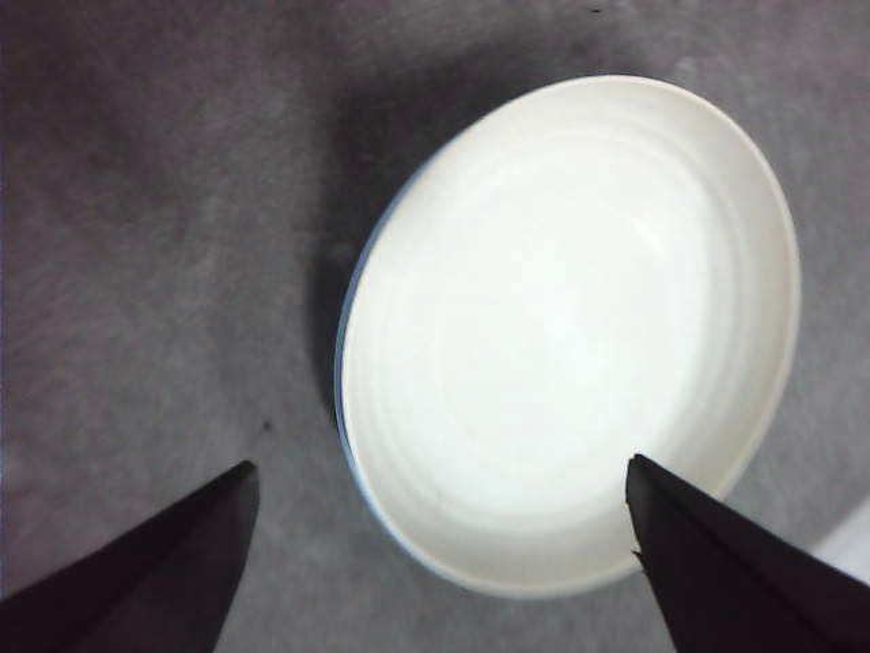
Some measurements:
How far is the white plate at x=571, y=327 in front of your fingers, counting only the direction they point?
Counting only the direction the gripper points, the white plate at x=571, y=327 is ahead of the jaw tips by 139 mm.
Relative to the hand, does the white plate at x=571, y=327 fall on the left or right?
Aligning the TCP with the white plate at x=571, y=327 requires a shift to the right.
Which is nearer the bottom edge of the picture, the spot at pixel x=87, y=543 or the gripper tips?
The spot at pixel x=87, y=543 is closer to the bottom edge than the gripper tips.
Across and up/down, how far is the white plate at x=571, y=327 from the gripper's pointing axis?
The alignment correction needed for the white plate at x=571, y=327 in the gripper frame is 52 mm to the right and 20 mm down.
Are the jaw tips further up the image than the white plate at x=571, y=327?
No.
